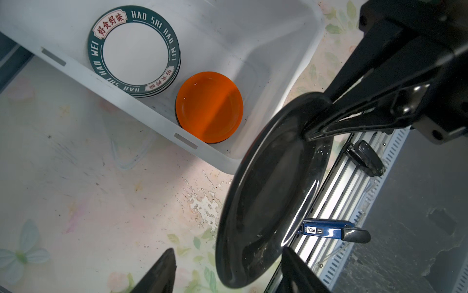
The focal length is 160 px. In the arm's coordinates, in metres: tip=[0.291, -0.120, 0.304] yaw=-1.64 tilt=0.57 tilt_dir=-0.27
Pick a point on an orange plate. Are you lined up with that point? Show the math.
Orange plate: pixel (208, 106)
Going straight down, the gripper lands at: (226, 255)
Error right in the image ≈ -0.005 m
Error up in the image ≈ 0.191 m
Image right, in the arm's axes = (cos(yaw), sin(yaw)) = (cos(-1.64), sin(-1.64)) = (-0.069, -0.998)
Image up, in the arm's axes = (-sin(yaw), cos(yaw)) = (0.998, -0.069)
Move = error right · image right + error up · image up = -0.005 · (-0.069, -0.998) + 0.191 · (0.998, -0.069) = (0.191, -0.008) m
Target = tip + move = (0.291, -0.120) + (0.191, -0.008) = (0.482, -0.128) m
Length of the move = √(0.191² + (-0.008)²) = 0.191 m
Lined up (within 0.02 m)? 0.191 ≥ 0.02, so no
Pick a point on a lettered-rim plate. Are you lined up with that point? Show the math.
Lettered-rim plate: pixel (134, 51)
Going straight down, the gripper lands at: (226, 255)
Error right in the image ≈ -0.166 m
Error up in the image ≈ 0.296 m
Image right, in the arm's axes = (cos(yaw), sin(yaw)) = (cos(-1.64), sin(-1.64)) = (-0.069, -0.998)
Image up, in the arm's axes = (-sin(yaw), cos(yaw)) = (0.998, -0.069)
Move = error right · image right + error up · image up = -0.166 · (-0.069, -0.998) + 0.296 · (0.998, -0.069) = (0.307, 0.145) m
Target = tip + move = (0.291, -0.120) + (0.307, 0.145) = (0.598, 0.025) m
Length of the move = √(0.307² + 0.145²) = 0.340 m
Lined up (within 0.02 m)? 0.340 ≥ 0.02, so no
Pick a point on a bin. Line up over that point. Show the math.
Bin: pixel (128, 103)
Going straight down, the gripper lands at: (226, 255)
Error right in the image ≈ -0.122 m
Error up in the image ≈ 0.138 m
Image right, in the arm's axes = (cos(yaw), sin(yaw)) = (cos(-1.64), sin(-1.64)) = (-0.069, -0.998)
Image up, in the arm's axes = (-sin(yaw), cos(yaw)) = (0.998, -0.069)
Move = error right · image right + error up · image up = -0.122 · (-0.069, -0.998) + 0.138 · (0.998, -0.069) = (0.146, 0.112) m
Target = tip + move = (0.291, -0.120) + (0.146, 0.112) = (0.437, -0.008) m
Length of the move = √(0.146² + 0.112²) = 0.184 m
Already lined up (within 0.02 m)? 0.184 ≥ 0.02, so no
